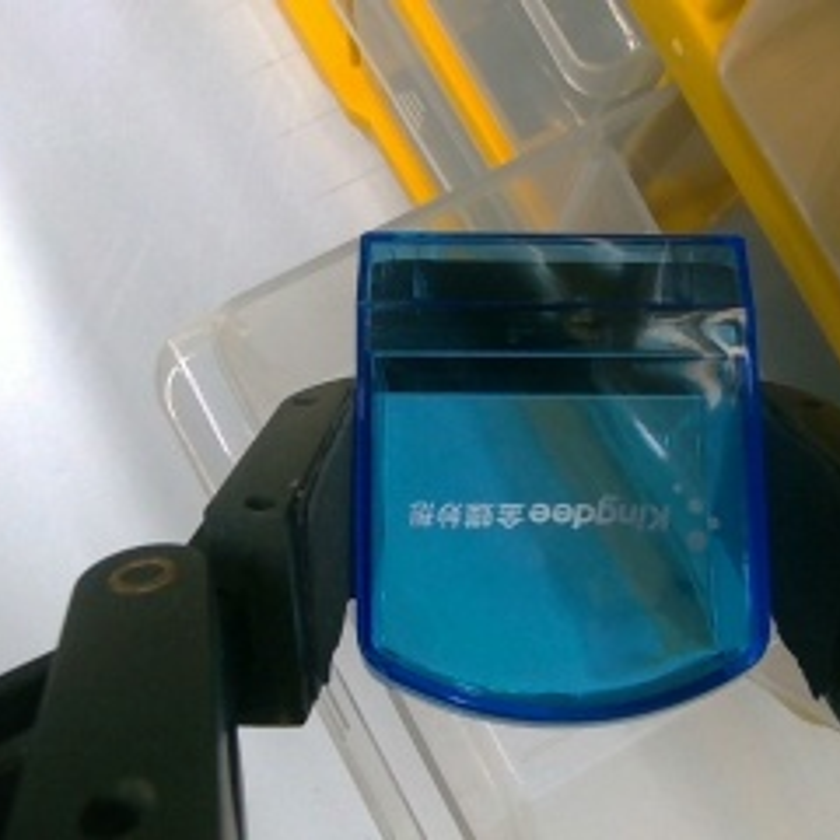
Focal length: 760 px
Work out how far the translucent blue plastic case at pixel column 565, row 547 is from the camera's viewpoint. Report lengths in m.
0.082 m.
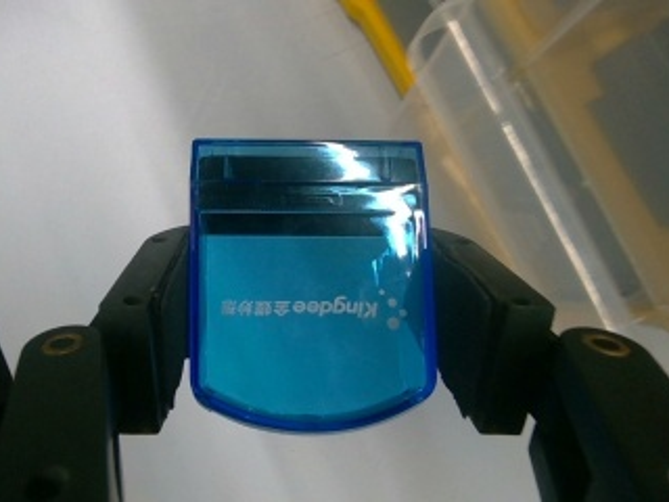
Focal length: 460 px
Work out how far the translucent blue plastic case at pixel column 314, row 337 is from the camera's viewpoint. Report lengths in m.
0.079 m.
